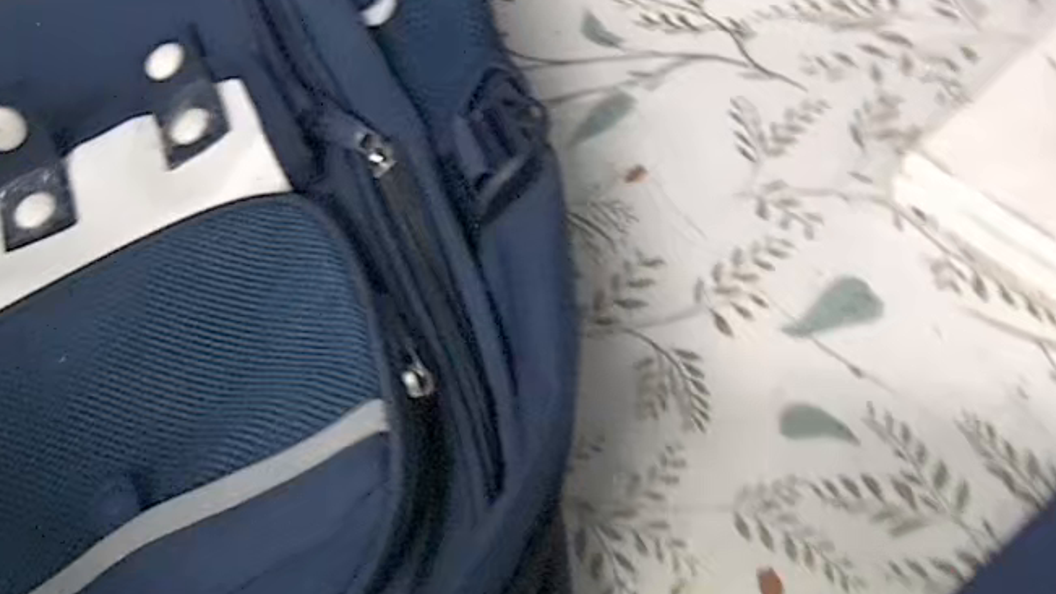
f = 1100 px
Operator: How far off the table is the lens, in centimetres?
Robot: About 28.7 cm.
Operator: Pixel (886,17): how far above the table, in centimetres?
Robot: About 0.0 cm.
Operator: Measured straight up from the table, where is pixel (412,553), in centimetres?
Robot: About 5.4 cm.
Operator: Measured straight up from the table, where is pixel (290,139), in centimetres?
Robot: About 5.3 cm.
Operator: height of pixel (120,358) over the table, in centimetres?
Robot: About 5.3 cm.
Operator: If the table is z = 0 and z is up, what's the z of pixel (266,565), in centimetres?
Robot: About 5.8 cm.
